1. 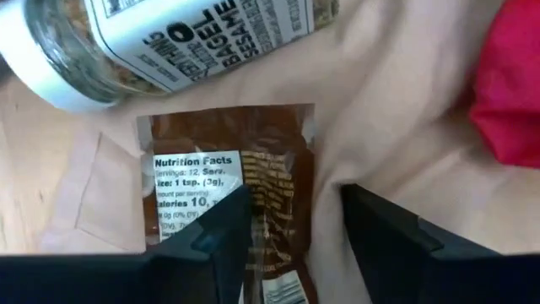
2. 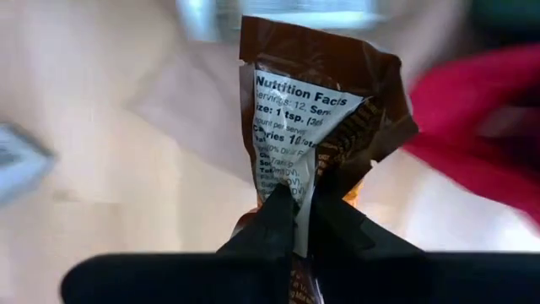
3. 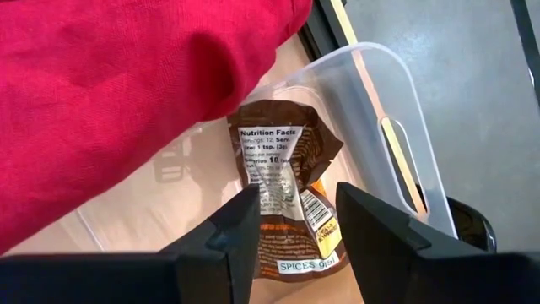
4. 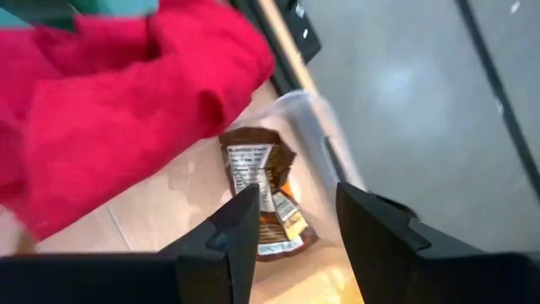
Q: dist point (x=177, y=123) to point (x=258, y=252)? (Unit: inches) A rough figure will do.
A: approximately 6 inches
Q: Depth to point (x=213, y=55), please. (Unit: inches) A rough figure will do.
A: approximately 7 inches
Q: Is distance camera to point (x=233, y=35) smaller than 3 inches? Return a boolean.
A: false
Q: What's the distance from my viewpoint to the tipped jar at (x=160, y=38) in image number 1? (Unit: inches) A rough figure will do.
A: approximately 3 inches
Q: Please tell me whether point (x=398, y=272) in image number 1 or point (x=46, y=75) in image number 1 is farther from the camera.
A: point (x=46, y=75) in image number 1
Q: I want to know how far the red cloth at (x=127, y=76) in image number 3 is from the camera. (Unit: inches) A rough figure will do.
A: approximately 3 inches
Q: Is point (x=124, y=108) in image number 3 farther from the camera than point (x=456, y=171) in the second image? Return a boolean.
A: false
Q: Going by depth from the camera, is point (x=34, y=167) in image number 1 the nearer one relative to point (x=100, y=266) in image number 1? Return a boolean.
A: false
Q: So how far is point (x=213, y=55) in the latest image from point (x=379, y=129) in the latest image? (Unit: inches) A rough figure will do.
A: approximately 46 inches
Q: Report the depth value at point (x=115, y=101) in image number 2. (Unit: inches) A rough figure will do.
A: approximately 8 inches
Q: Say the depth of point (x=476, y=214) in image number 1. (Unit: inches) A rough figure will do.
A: approximately 4 inches
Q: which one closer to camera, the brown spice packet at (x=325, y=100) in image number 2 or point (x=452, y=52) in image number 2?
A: the brown spice packet at (x=325, y=100) in image number 2
